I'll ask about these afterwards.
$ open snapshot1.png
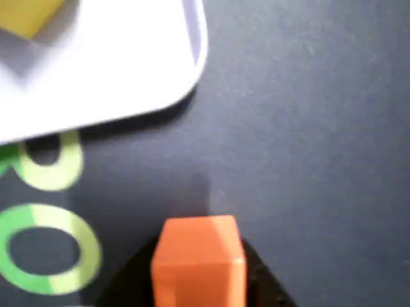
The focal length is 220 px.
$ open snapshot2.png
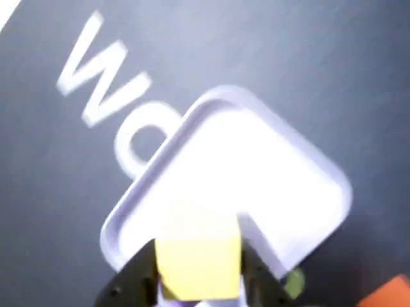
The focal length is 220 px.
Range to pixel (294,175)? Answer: ~11.8 centimeters
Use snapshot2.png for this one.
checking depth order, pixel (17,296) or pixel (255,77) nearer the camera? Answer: pixel (255,77)
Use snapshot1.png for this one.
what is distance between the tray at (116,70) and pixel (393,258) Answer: ~14.0 centimeters
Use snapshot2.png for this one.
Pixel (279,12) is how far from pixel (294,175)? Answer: ~8.1 centimeters
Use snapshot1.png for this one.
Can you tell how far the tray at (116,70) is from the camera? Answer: ~7.5 centimeters
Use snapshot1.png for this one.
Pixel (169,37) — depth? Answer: ~7.3 centimeters
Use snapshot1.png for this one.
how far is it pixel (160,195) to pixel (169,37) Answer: ~5.6 centimeters
